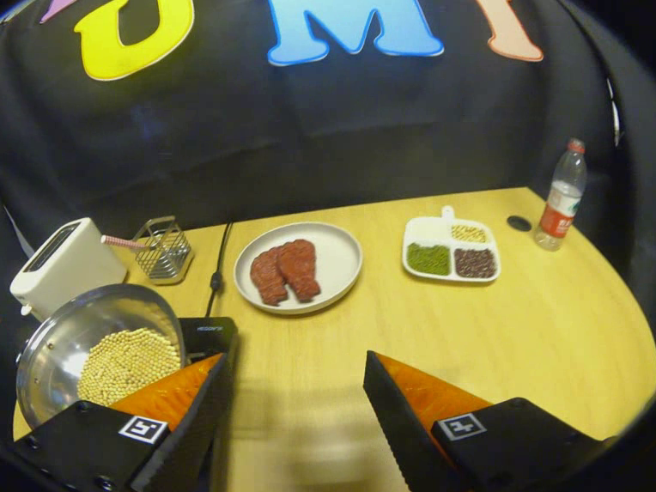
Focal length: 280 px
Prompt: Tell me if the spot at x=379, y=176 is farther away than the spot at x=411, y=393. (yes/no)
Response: Yes

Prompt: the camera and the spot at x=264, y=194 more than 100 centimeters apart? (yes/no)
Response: No

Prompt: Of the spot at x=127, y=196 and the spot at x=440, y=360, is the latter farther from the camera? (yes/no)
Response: No

